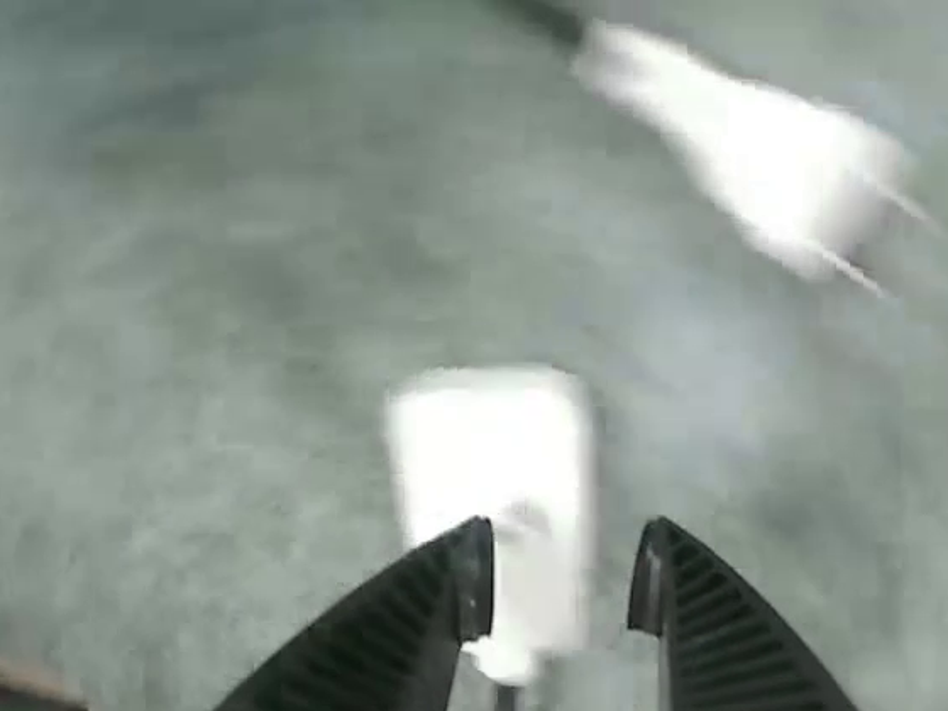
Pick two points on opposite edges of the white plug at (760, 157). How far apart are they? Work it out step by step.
Actual size ≈ 5.8 cm
Edge pixels: (579, 52), (870, 221)
Size in the image = √((870 - 579)² + (221 - 52)²) = 337 px
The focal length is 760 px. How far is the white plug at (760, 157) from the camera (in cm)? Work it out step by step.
Depth = focal length · actual size / size in the image = 760 · 5.8 / 337 = 13.1 cm
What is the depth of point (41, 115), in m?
0.124
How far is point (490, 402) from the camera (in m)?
0.124
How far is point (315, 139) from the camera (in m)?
0.127
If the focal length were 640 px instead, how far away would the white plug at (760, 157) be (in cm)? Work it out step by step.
Depth = focal length · actual size / size in the image = 640 · 5.8 / 337 = 11.0 cm
